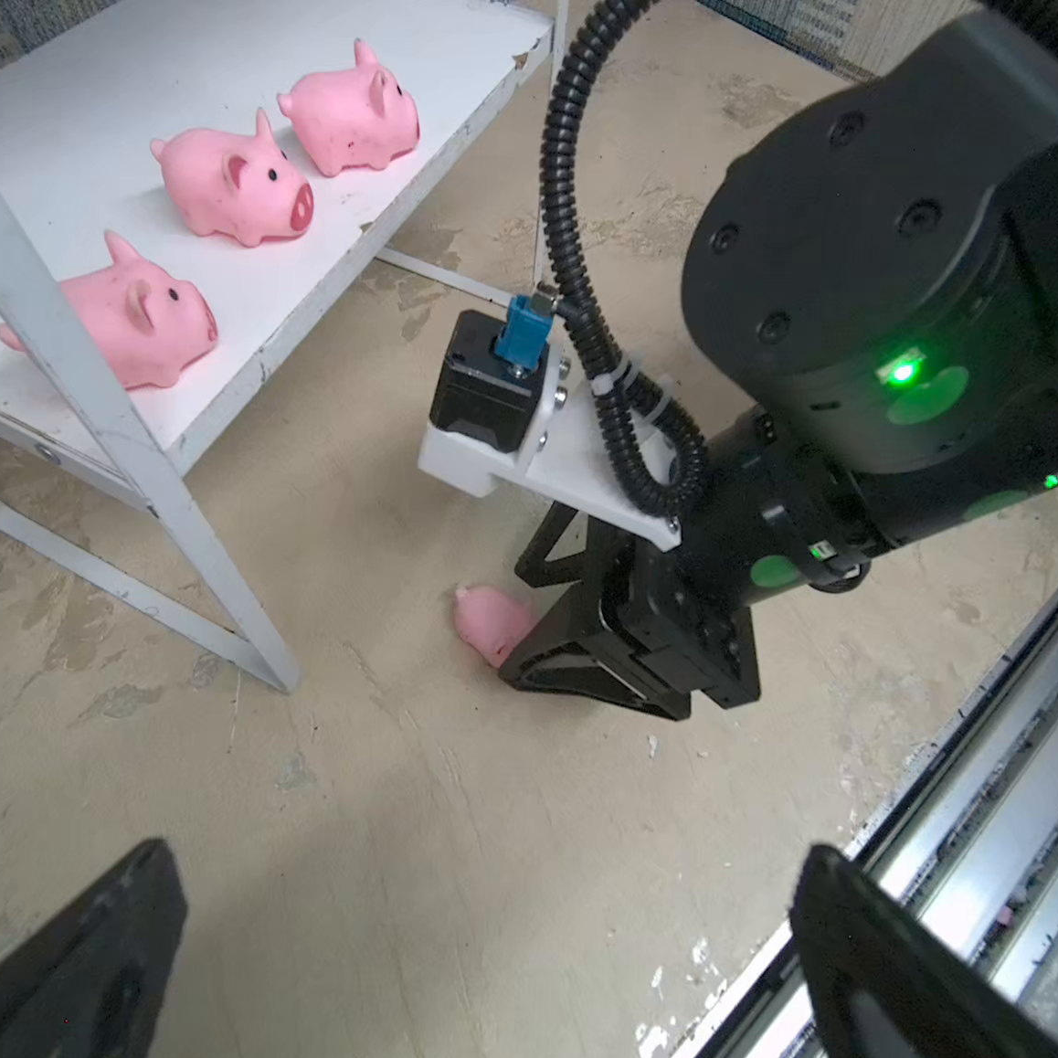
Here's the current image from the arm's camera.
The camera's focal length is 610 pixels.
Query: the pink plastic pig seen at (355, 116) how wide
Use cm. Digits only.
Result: 4.0
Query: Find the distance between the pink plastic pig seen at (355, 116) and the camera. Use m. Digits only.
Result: 0.217
